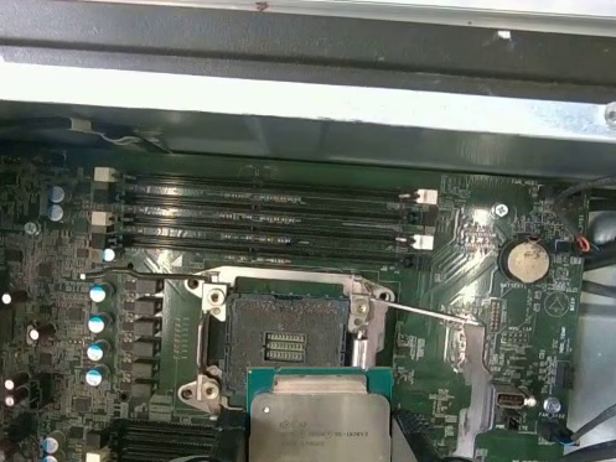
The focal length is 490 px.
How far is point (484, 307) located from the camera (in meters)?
0.24

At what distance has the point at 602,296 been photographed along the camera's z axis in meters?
0.26

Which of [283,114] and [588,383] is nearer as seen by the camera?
[283,114]

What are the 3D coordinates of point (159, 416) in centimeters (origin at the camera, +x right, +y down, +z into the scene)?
(-7.5, 9.4, 24.4)

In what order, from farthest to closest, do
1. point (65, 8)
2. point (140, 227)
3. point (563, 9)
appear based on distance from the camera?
point (563, 9)
point (140, 227)
point (65, 8)

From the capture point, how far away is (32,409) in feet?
0.79

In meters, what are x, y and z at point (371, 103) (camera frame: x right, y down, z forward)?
(0.012, -0.023, 0.091)

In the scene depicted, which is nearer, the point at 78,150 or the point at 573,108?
the point at 573,108

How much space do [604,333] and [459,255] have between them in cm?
9.4

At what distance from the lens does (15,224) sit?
23.9 cm

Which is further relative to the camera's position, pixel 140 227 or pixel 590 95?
pixel 140 227

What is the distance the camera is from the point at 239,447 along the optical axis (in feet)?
0.43

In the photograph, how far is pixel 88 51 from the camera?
90 millimetres

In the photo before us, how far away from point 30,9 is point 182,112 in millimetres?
33

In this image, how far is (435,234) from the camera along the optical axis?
243 mm

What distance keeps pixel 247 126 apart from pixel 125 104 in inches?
3.42

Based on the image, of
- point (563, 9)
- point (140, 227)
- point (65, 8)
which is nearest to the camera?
point (65, 8)

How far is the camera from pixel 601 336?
26.1 centimetres

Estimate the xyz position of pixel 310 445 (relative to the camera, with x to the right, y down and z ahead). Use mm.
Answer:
(1, 66, 150)

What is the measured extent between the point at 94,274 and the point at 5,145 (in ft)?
0.26

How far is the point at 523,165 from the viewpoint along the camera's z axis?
0.21 m

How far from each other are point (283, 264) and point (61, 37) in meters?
0.17

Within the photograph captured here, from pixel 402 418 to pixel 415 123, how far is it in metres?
0.10
